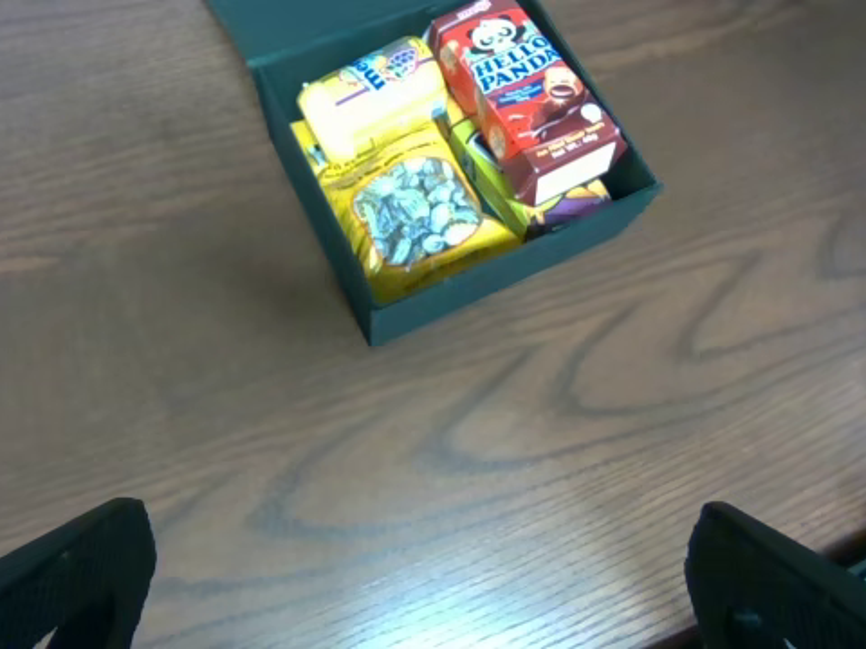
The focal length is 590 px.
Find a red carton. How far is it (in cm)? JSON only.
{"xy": [552, 136], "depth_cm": 34.7}
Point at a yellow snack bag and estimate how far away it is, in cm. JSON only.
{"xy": [421, 233], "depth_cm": 39.0}
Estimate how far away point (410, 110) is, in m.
0.388
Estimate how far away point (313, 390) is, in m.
0.391
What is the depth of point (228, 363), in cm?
39.2
